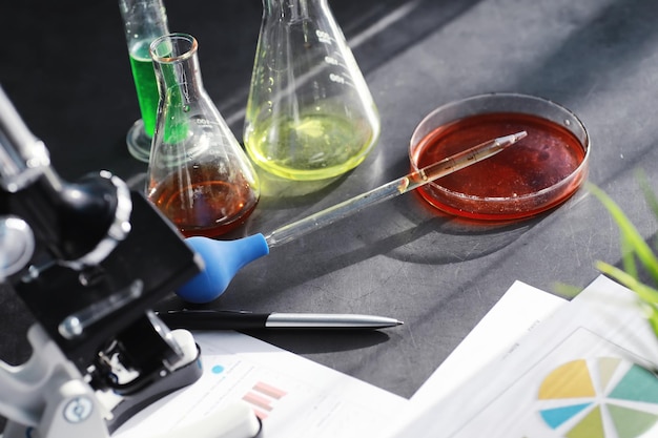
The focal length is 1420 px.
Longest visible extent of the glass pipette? Roughly 18.8 cm.
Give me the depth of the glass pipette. Roughly 69.7 cm.
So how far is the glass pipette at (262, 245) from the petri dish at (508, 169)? Roughly 13.9 cm.
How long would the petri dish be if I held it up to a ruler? Roughly 9.4 cm.
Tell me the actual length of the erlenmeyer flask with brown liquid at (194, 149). Roughly 10.5 cm.
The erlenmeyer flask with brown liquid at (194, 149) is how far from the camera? Roughly 72.1 cm.
